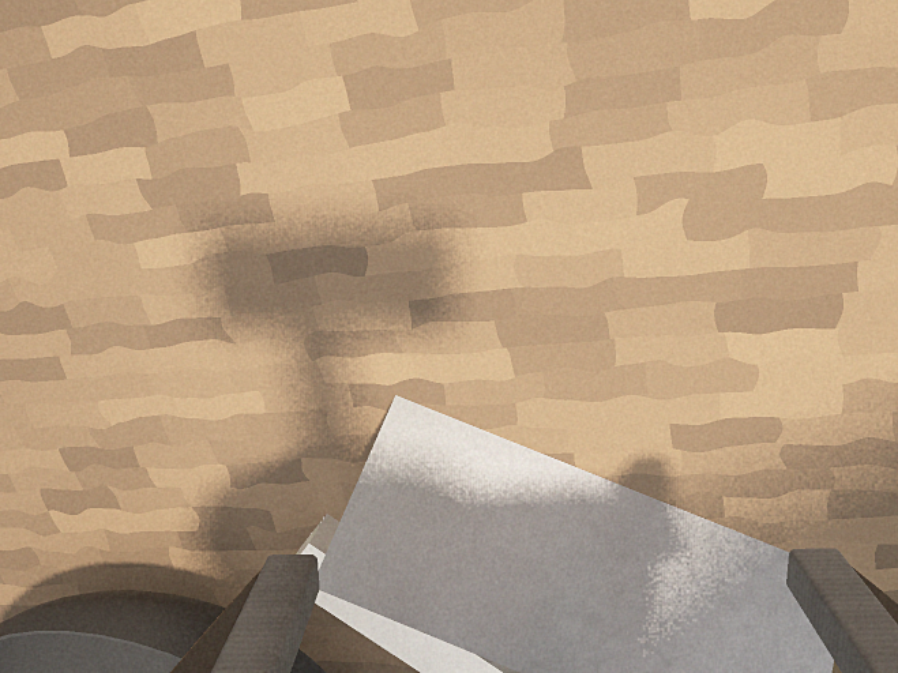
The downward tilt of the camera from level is 60°.
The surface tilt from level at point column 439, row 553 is 48°.
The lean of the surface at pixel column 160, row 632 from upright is 5°.
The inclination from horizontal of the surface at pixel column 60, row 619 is 86°.
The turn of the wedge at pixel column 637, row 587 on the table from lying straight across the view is 17°.
